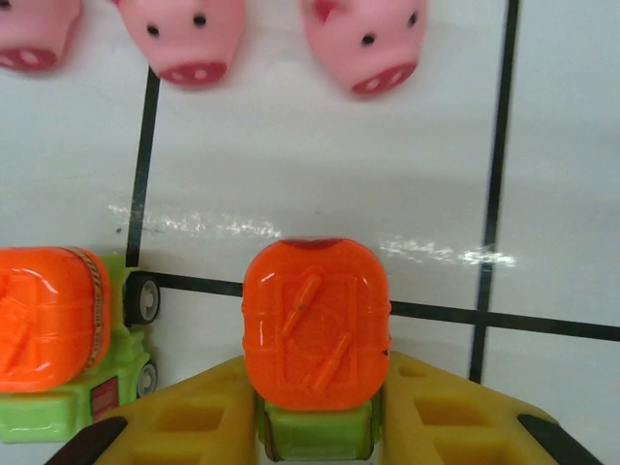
### Does pixel column 203, row 139 appear closer to the camera than the orange-topped toy @ column 316, row 334 in this picture?
no

### farther from camera: pixel column 415, row 169 or pixel column 90, row 296?
pixel column 415, row 169

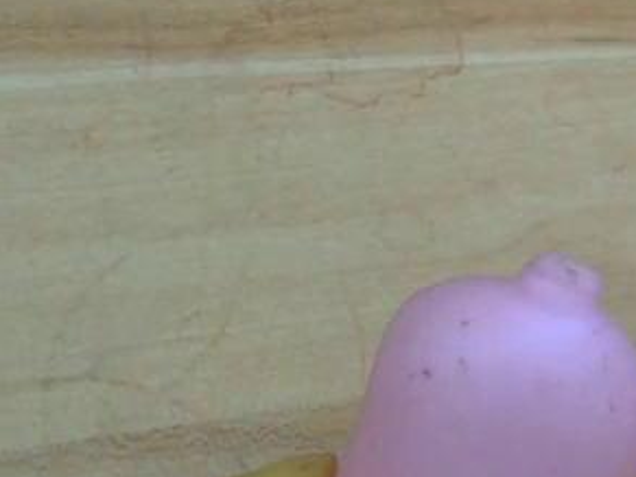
### Does pixel column 20, row 412 appear closer to the camera than pixel column 475, row 62 in this picture?
yes

### farther from camera: pixel column 479, row 263 or the pig @ column 486, row 445?
pixel column 479, row 263

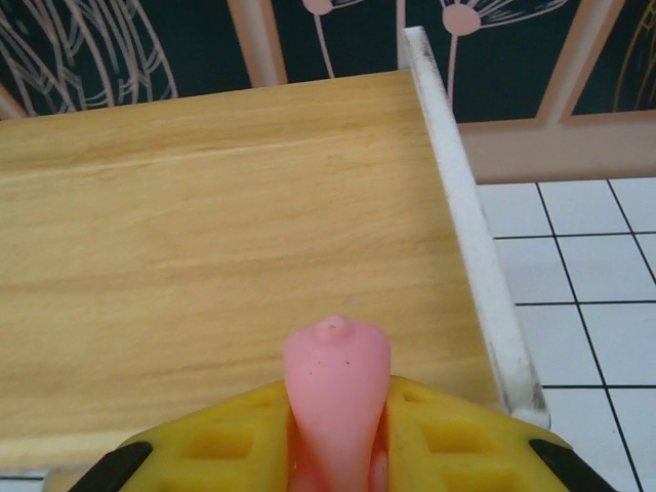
### Does pixel column 238, row 136 appear closer to the camera than the pig @ column 336, row 374 in this picture?
no

### farther from camera: pixel column 562, row 297 or the shelf @ column 205, row 226?
pixel column 562, row 297

